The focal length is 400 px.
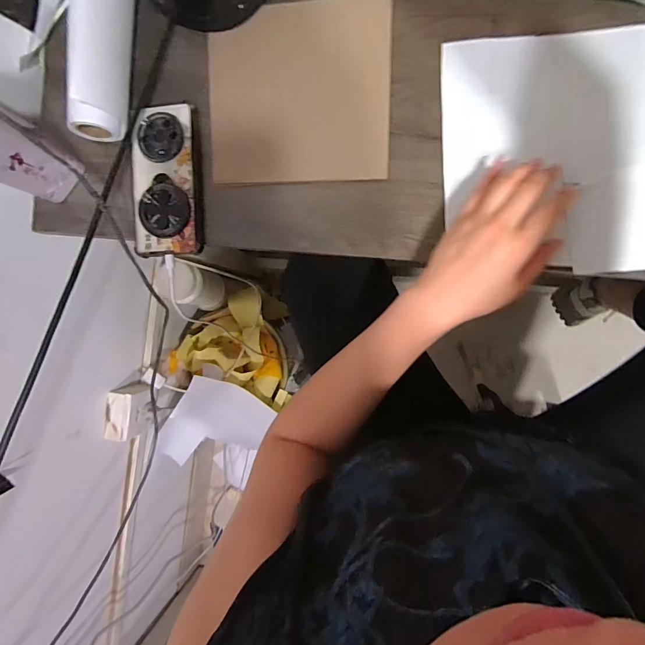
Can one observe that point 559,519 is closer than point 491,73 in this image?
Yes

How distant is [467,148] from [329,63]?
0.561 ft

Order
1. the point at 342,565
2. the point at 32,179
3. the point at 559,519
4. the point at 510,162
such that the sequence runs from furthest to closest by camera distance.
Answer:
the point at 32,179 > the point at 510,162 > the point at 342,565 > the point at 559,519

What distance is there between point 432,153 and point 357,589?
1.267 feet

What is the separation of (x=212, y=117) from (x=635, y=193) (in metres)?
0.443

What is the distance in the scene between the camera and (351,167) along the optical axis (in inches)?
16.60

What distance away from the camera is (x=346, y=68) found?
1.381 ft

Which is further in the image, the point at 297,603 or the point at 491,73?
the point at 491,73

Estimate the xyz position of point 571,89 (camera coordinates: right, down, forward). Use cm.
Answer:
(24.3, -22.7, 39.2)

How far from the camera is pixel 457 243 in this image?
35.2cm

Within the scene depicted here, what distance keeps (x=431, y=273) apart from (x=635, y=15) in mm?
322

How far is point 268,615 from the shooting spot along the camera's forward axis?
23.5 centimetres

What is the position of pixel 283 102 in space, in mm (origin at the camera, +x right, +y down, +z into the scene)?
(-42, -238, 434)

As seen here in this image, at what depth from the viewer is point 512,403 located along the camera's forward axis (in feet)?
3.578

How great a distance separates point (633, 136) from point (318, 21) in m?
0.336

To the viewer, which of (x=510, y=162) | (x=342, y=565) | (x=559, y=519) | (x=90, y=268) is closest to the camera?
(x=559, y=519)

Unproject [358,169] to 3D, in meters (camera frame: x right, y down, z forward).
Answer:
(0.038, -0.160, 0.421)

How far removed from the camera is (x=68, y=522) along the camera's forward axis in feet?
2.181

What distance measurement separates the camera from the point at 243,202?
1.407 ft

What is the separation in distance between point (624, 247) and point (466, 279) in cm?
18.6

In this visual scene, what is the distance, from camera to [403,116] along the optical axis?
41.6 cm

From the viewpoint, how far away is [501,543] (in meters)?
0.208

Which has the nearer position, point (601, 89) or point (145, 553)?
point (601, 89)
